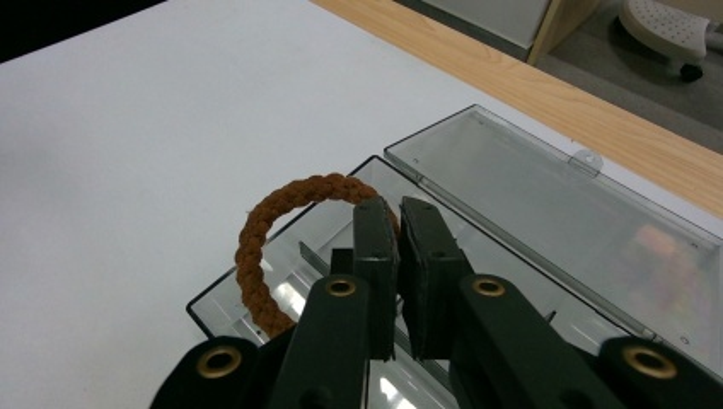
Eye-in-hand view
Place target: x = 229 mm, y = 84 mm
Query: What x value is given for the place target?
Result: The x value given is 229 mm.
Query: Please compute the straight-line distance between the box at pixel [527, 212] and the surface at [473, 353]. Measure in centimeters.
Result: 20 cm
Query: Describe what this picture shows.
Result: A dark gripper is closed over a brown braided ring at a clear plastic case with its lid open, on a white surface with a wood-coloured edge.
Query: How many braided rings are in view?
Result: There is one braided ring.
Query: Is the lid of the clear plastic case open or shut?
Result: The lid is open.
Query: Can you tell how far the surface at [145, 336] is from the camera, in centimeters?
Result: 19 cm
